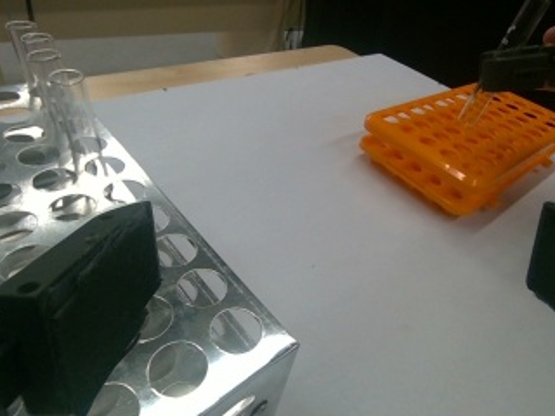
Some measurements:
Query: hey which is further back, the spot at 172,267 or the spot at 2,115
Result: The spot at 2,115 is the more distant one.
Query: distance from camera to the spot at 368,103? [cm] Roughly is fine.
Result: Roughly 48cm.
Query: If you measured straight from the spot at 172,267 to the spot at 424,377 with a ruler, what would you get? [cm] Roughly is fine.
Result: Around 16cm.
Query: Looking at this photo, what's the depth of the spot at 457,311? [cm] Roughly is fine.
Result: 25cm.
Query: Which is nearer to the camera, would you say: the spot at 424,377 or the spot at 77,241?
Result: The spot at 77,241 is nearer the lens.
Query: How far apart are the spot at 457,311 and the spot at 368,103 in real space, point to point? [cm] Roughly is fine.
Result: About 31cm apart.
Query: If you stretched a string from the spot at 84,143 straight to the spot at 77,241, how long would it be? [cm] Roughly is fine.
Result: They're about 16cm apart.
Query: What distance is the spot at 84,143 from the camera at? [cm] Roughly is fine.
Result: It's about 21cm away.
